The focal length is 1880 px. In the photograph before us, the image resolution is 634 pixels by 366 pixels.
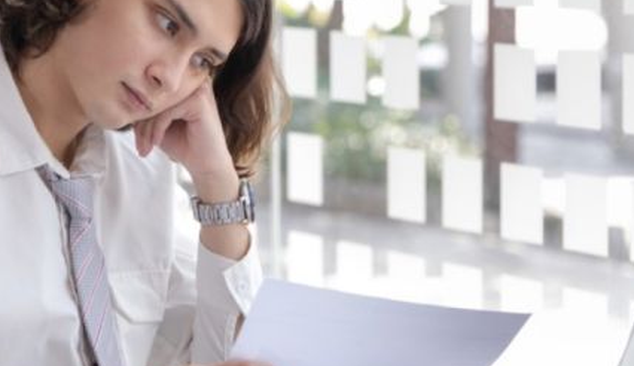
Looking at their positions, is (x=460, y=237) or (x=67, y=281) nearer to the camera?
(x=67, y=281)

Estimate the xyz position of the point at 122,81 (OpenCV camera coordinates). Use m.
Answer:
(-0.25, -0.13, 2.37)

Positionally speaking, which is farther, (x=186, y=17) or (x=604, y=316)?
(x=604, y=316)

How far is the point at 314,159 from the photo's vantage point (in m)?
4.55

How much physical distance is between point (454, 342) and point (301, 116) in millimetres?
2534

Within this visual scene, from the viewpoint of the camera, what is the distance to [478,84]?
416 centimetres

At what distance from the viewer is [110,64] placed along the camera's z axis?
237 centimetres

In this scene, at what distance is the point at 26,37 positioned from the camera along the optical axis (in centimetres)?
251

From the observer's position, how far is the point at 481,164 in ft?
13.4

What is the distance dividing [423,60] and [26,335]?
6.68 feet

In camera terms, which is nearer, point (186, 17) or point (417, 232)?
point (186, 17)

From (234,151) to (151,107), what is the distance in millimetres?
349

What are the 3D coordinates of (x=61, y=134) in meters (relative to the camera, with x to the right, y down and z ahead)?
(-0.34, -0.06, 2.48)

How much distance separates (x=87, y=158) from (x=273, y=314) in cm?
70

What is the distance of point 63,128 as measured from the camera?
2.48 m

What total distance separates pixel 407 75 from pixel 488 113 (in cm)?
21

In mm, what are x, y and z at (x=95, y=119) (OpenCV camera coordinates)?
(-284, -81, 2411)

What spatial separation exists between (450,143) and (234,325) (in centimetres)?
167

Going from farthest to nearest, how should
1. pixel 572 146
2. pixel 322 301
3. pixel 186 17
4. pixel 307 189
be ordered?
1. pixel 307 189
2. pixel 572 146
3. pixel 186 17
4. pixel 322 301

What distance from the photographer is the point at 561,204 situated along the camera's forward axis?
3.86 meters

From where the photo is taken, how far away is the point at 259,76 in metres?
2.68

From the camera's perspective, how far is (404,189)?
424 cm

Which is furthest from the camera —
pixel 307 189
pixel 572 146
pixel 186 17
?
pixel 307 189
